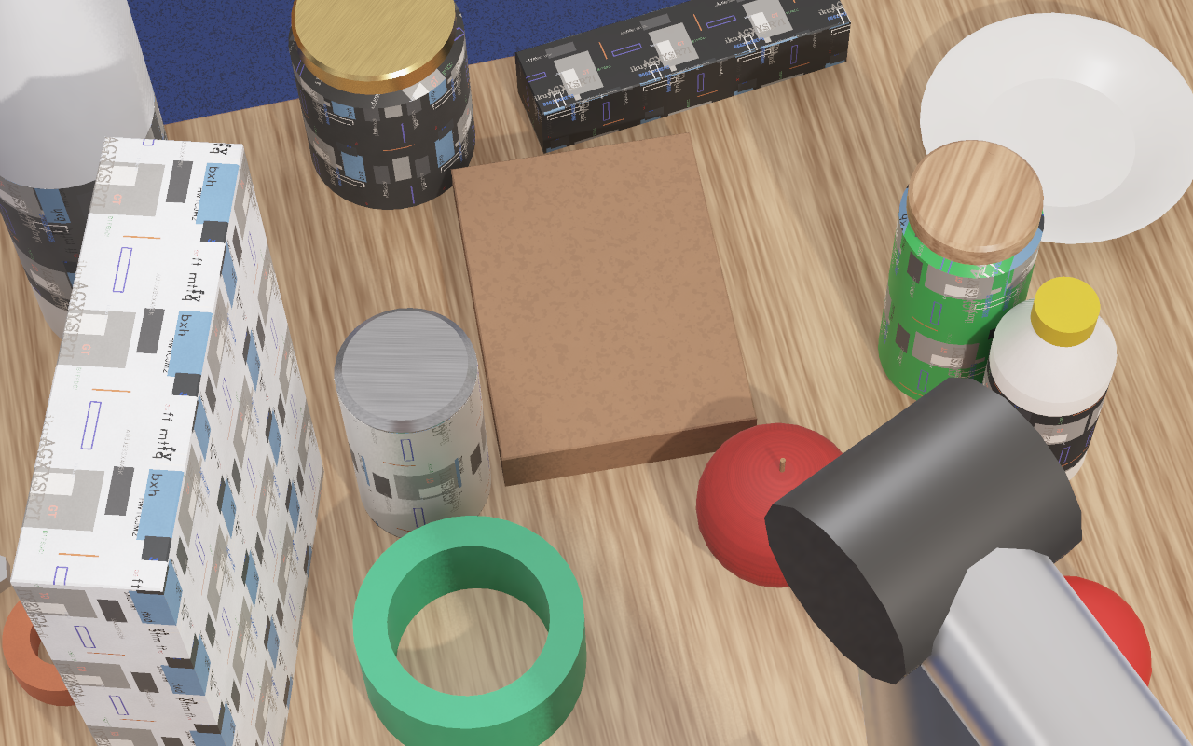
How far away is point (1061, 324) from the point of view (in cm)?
113.3

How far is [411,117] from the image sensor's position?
1.25 meters

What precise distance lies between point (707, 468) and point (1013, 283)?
0.554 ft

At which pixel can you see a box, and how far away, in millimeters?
(600, 309), 1261 millimeters

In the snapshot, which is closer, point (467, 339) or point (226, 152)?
point (226, 152)

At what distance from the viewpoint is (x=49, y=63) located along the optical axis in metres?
1.08

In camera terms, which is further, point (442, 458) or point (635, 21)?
point (635, 21)

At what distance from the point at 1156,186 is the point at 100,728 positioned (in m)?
0.62

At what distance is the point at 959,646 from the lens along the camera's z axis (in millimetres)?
626

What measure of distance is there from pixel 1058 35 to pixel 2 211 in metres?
0.57

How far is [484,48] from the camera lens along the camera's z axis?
95.65 inches

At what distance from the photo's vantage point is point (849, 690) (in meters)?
1.19

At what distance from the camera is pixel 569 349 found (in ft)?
4.10

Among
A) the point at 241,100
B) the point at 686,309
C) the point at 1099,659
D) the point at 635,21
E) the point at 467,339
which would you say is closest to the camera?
the point at 1099,659

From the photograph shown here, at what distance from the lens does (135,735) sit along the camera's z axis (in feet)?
3.40

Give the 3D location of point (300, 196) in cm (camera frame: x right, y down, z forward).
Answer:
(-15.9, -9.5, 133.4)

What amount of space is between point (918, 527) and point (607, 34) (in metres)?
0.75

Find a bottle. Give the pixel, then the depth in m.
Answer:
(1055, 366), 1.150 m

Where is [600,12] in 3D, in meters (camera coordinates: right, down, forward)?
(0.004, -0.354, 2.449)
